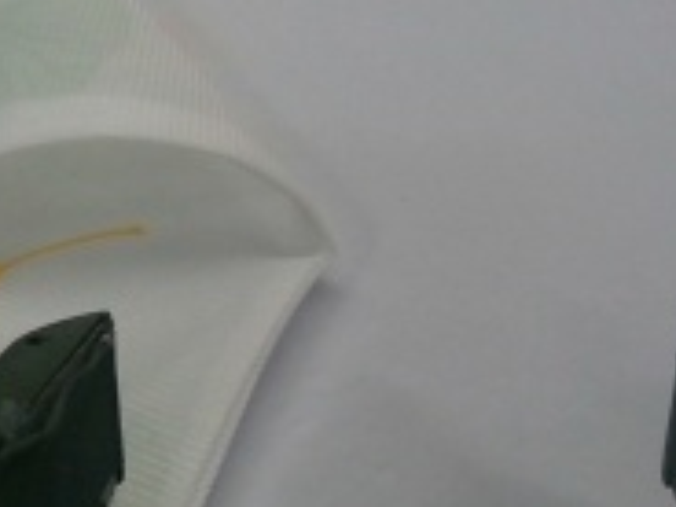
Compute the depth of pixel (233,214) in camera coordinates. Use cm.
about 15.6 centimetres
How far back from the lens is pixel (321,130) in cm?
about 17.6 centimetres
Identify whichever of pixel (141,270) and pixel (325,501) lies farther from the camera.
pixel (141,270)
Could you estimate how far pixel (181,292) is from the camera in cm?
about 15.1 centimetres
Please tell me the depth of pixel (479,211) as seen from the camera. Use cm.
about 16.3 centimetres
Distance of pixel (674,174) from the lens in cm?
about 16.8 centimetres
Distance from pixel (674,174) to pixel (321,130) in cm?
about 7.4 centimetres
